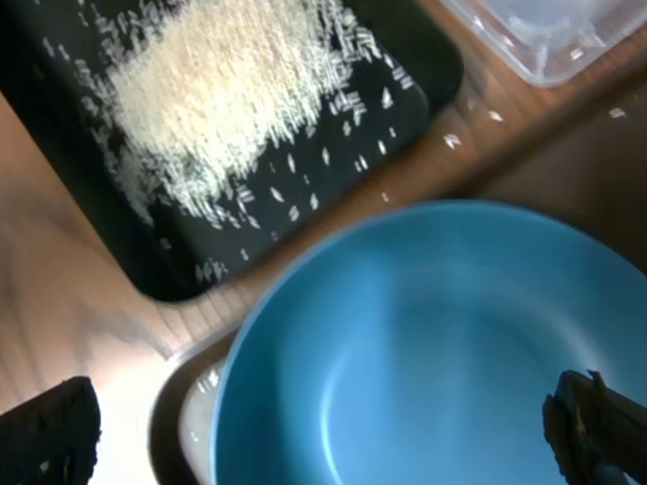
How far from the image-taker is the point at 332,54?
257 millimetres

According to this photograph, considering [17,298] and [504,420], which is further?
[17,298]

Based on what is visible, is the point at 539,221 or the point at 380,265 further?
the point at 380,265

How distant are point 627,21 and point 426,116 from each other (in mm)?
117

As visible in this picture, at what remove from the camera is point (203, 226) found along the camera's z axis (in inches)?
9.77

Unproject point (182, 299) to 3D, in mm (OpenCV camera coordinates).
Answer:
(-74, 30, 239)

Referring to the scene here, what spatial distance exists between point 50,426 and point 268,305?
0.128 metres

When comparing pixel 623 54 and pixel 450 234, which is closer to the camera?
pixel 450 234

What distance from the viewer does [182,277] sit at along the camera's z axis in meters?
0.245

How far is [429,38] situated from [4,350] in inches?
11.42

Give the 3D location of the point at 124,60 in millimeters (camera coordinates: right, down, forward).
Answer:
(-117, -107, 267)

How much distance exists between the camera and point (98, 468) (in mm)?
234

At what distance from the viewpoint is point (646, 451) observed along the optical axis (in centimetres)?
6.6

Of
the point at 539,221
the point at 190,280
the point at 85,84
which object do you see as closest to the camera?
the point at 539,221

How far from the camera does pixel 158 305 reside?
24.5 centimetres

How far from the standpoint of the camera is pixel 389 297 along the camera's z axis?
0.234 m

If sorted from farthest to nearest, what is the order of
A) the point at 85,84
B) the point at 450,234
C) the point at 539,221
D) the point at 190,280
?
the point at 85,84
the point at 190,280
the point at 450,234
the point at 539,221

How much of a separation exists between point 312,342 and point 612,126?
19.3cm

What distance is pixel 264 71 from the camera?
10.19 inches

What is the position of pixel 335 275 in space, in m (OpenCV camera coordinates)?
(0.006, 0.016, 0.222)

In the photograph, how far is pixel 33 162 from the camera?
0.263m

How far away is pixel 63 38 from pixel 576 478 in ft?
1.058

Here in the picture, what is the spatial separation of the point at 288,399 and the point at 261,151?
131 millimetres
